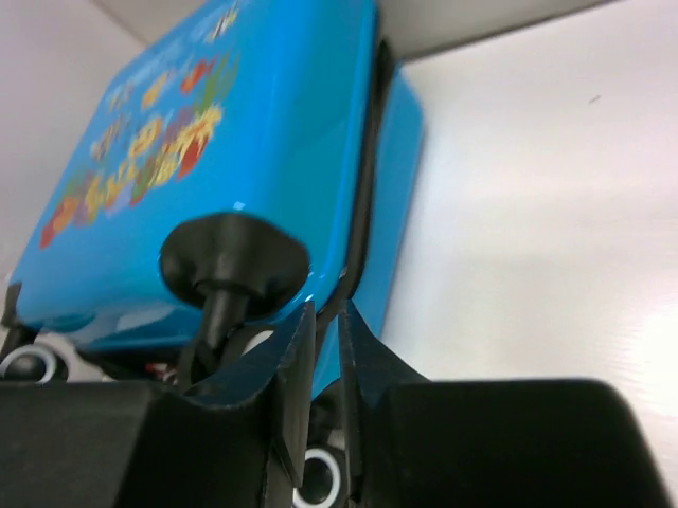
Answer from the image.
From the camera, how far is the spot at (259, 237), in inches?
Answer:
10.0 in
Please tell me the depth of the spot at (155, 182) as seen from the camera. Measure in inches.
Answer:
12.6 in
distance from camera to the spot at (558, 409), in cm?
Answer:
3.2 cm
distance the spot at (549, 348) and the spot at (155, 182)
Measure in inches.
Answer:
12.8 in
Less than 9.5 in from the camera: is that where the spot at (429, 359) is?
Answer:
nope
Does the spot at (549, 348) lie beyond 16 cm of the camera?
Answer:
yep
